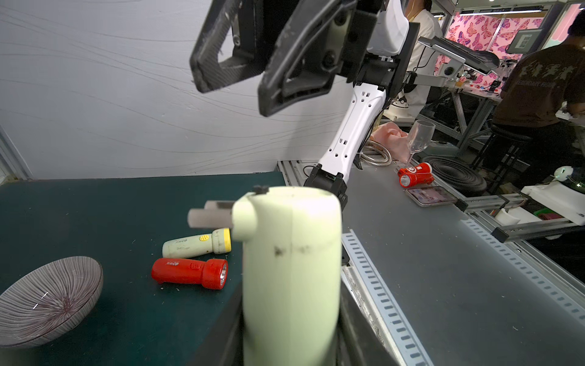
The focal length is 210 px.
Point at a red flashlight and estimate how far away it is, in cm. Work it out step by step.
Position in the image: (171, 270)
Edge pixels: (152, 268), (226, 275)
Span in the image = sqrt((226 - 152)**2 + (275 - 268)**2) = 74 px
Physical span ~ 12.6 cm
Distance from the camera = focal length * physical span / span in the image = 210 * 12.6 / 74 = 35.8 cm
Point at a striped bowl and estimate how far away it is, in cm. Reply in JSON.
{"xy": [49, 300], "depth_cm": 30.3}
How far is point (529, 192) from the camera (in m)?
0.67
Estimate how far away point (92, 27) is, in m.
0.45
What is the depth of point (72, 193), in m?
0.51
